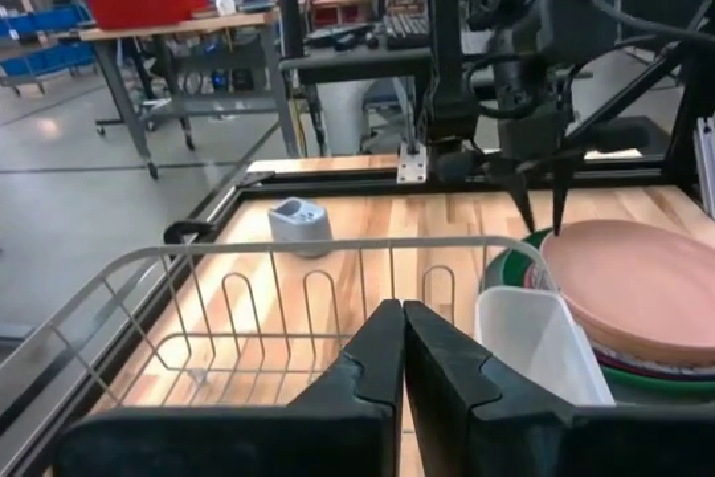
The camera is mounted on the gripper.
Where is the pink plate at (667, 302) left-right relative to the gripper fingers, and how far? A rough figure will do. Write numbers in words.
Right: twenty-eight centimetres.
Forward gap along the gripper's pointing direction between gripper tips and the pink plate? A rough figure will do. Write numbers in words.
Twenty-six centimetres.
